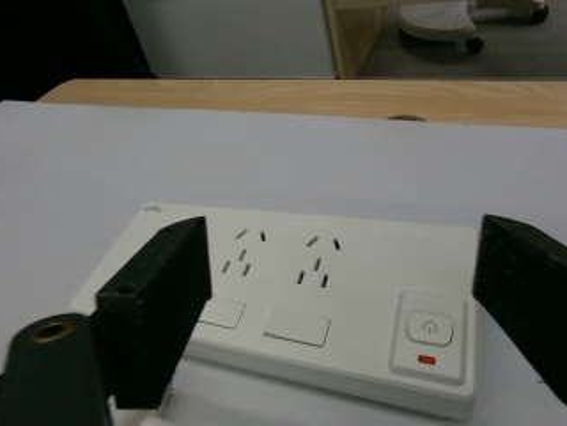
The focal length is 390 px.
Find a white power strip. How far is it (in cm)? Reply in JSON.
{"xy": [339, 313], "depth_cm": 17.7}
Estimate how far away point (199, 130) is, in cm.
36.5
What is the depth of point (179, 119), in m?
0.388
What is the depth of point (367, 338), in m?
0.165
